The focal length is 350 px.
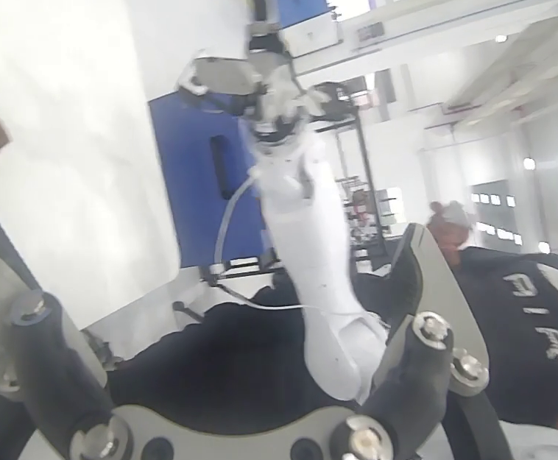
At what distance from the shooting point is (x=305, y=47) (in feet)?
19.529

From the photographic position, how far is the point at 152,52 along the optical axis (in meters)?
2.040

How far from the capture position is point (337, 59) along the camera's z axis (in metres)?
5.833

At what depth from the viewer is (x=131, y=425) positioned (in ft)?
0.197

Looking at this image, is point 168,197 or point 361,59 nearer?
point 168,197

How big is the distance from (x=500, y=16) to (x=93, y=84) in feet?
20.405

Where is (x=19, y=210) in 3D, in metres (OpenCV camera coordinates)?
(-0.302, -0.021, 0.373)

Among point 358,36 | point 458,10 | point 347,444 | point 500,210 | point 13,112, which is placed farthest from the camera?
point 500,210

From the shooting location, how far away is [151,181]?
25.51 inches

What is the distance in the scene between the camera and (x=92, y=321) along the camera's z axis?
458 mm

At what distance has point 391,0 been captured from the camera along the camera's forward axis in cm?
568.1

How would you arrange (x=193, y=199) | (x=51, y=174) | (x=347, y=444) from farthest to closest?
1. (x=193, y=199)
2. (x=51, y=174)
3. (x=347, y=444)

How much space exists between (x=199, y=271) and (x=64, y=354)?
7.148ft

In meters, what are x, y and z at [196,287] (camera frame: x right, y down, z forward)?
(-0.497, 0.346, 2.098)

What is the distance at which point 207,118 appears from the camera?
748 millimetres

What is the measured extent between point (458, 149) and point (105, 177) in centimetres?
765.5

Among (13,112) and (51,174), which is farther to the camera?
(51,174)

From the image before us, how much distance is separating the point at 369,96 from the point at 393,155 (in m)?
1.262

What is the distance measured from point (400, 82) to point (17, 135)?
7.664 metres

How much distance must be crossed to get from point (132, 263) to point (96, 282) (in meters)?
0.089

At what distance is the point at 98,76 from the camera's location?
54.6cm

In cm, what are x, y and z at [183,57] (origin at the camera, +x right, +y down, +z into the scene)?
(-69.2, -127.0, 245.0)

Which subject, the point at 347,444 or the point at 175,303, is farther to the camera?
the point at 175,303
